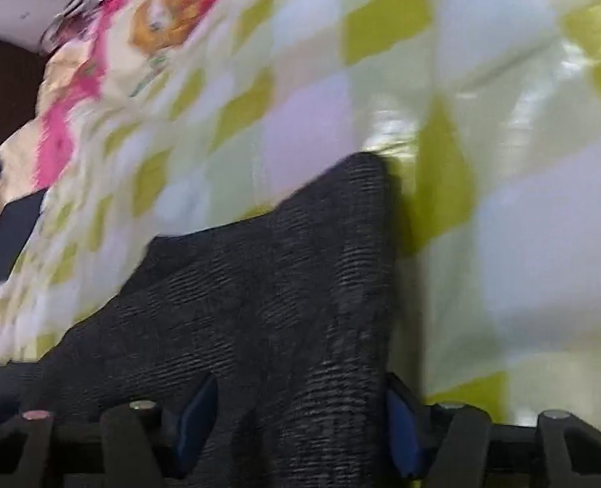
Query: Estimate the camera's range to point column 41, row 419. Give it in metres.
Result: 0.080 m
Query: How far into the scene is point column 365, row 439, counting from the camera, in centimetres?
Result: 10.4 cm
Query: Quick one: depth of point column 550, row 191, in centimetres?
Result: 13.0 cm
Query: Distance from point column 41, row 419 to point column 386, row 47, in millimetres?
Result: 213 mm
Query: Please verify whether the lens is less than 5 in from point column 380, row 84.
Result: no
